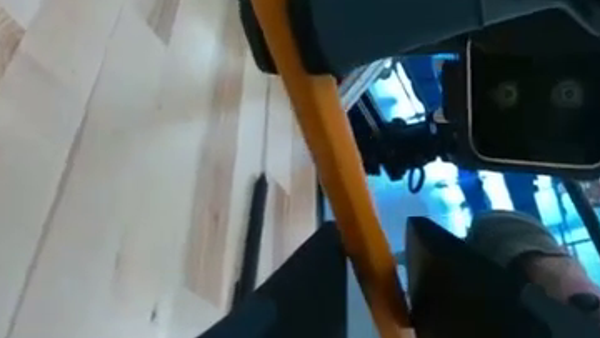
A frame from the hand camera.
1. Estimate the camera's range to pixel (557, 104). Reply in plain English.
About 155 millimeters from the camera.
2. If I'm looking through this camera, how far away is pixel (555, 49)? Reply in plain English.
Approximately 118 millimeters.
3. Tell me which of pixel (200, 268) and pixel (395, 167) sits nearer to the lens. Reply in plain English.
Going with pixel (200, 268).
4. ok so pixel (285, 162) and pixel (187, 164), which one is further away from the camera in this shot
Reply in plain English.
pixel (285, 162)
5. Find the depth of pixel (84, 270). Reply in plain English.
Roughly 253 millimeters.
6. How distant is pixel (555, 49) from pixel (200, 268)? Reply in plain English.
Best guess: 263 millimeters.
